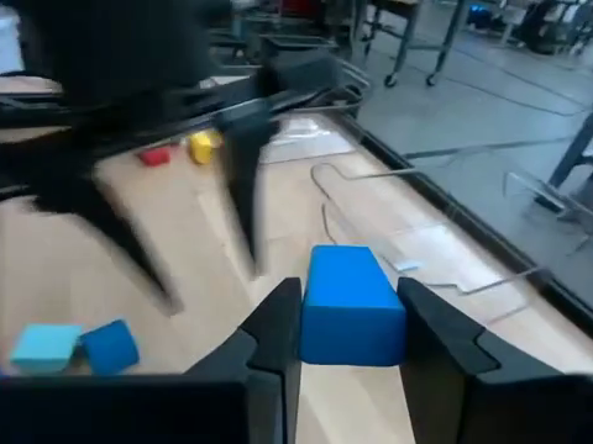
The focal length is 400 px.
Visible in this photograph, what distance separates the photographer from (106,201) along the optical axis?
0.563ft

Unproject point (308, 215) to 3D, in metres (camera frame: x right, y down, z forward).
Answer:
(0.015, -0.008, 0.490)

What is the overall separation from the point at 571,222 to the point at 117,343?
274.5cm

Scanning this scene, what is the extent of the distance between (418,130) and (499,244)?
285.0 cm

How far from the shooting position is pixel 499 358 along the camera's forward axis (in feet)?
0.202

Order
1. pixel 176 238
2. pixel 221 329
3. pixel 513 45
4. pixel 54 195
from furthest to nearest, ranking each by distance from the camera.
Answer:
pixel 513 45, pixel 176 238, pixel 221 329, pixel 54 195

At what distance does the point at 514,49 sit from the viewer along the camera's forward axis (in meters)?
5.164

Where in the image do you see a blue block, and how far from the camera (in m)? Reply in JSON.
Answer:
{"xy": [346, 306], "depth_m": 0.086}

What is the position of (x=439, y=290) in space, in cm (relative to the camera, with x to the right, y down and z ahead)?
(15.0, 7.2, 41.5)

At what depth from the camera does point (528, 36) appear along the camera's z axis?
5052 mm

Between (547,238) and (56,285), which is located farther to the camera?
(547,238)

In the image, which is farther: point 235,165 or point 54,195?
point 235,165

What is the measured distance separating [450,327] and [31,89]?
0.749 metres

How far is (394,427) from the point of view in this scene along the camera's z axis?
0.292 m

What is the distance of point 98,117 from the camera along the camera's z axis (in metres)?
0.168

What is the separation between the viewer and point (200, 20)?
0.430 ft

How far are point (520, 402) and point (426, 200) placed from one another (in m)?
0.537

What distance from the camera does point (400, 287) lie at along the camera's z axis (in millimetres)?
96
